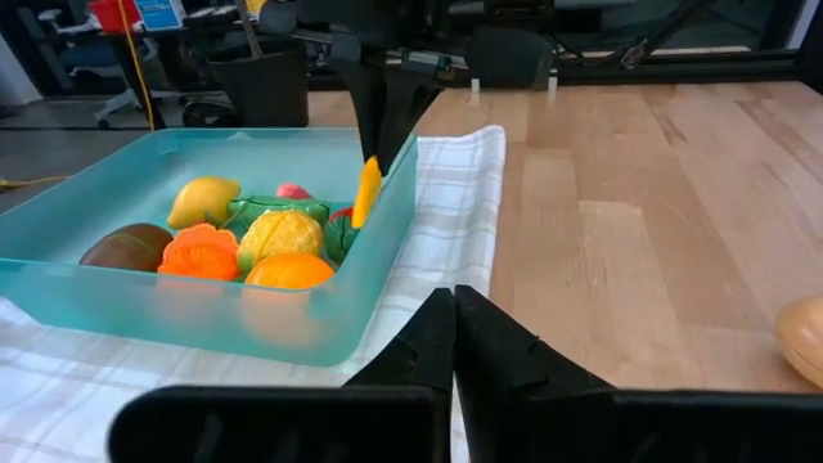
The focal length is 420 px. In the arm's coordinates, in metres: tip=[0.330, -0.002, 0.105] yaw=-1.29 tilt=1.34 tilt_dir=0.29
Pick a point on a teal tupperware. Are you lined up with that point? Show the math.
Teal tupperware: at (193, 299)
Spot straight below the gripper: below the image
Gap right in the image: about -0.129 m
Gap up in the image: about 0.080 m
Image right, in the arm's axes = (cos(yaw), sin(yaw)) = (cos(-1.29), sin(-1.29)) = (0.277, -0.961)
Image up, in the arm's axes = (-sin(yaw), cos(yaw)) = (0.961, 0.277)
Move = gap right * image right + gap up * image up = -0.129 * (0.277, -0.961) + 0.080 * (0.961, 0.277) = (0.041, 0.146) m
Target = tip + move = (0.330, -0.002) + (0.041, 0.146) = (0.371, 0.144) m
Distance to move = sqrt(0.041^2 + 0.146^2) = 0.152 m
Lined up (within 0.02 m)? 0.152 >= 0.02, so no
